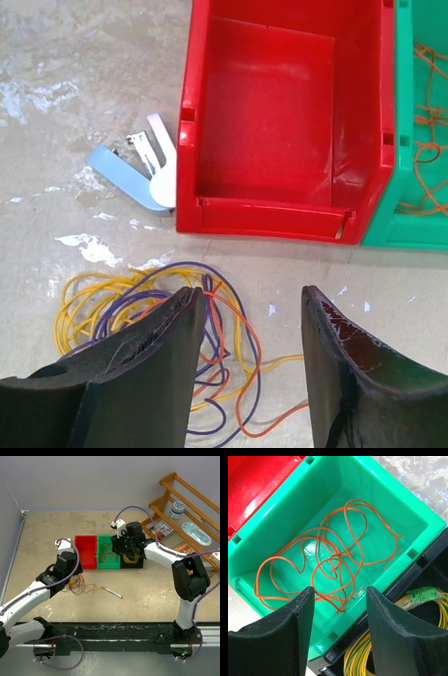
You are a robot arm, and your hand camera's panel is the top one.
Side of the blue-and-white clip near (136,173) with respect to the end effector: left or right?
Left

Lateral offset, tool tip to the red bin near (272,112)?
Right: 0.8 centimeters

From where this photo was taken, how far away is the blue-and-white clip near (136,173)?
25.1 centimeters

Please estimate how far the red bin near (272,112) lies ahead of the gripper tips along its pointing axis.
18.5 centimeters

